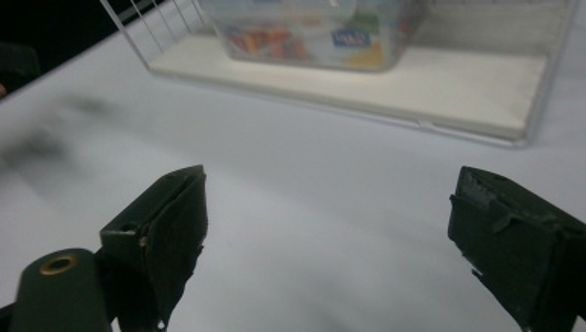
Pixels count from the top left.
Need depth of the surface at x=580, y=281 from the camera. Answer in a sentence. From the viewpoint of this photo, the surface at x=580, y=281 is 0.06 metres away.
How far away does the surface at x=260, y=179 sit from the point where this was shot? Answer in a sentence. Relative to the camera, the surface at x=260, y=179 sits at a depth of 0.24 metres.
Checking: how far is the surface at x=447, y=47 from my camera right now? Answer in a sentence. The depth of the surface at x=447, y=47 is 0.26 metres.
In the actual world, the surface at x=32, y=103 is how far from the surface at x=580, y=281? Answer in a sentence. Between the surface at x=32, y=103 and the surface at x=580, y=281, the distance is 0.58 metres.
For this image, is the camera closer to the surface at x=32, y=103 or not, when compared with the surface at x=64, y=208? No
